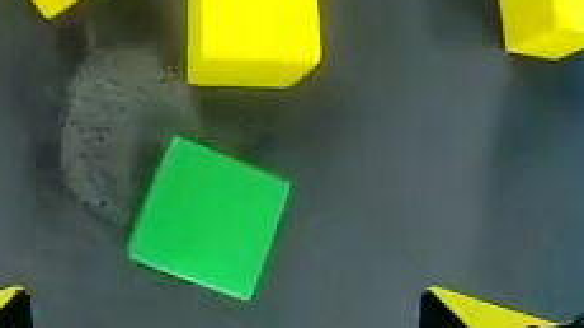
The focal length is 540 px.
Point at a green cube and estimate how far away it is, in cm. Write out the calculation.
Position in the image: (209, 217)
Endpoints: (186, 281), (233, 157)
Span in pixels = √((233 − 186)² + (281 − 157)²) = 133 px
Physical span ≈ 3.0 cm
Depth = focal length × physical span / span in pixels = 540 × 3.0 / 133 = 12.2 cm
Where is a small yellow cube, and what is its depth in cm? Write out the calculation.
Position in the image: (255, 1)
Endpoints: (189, 19), (318, 19)
Span in pixels = 318 − 189 = 129 px
Physical span ≈ 3.2 cm
Depth = focal length × physical span / span in pixels = 540 × 3.2 / 129 = 13.4 cm
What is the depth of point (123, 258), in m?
0.137
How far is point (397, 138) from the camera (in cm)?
16.1
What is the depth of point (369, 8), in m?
0.168
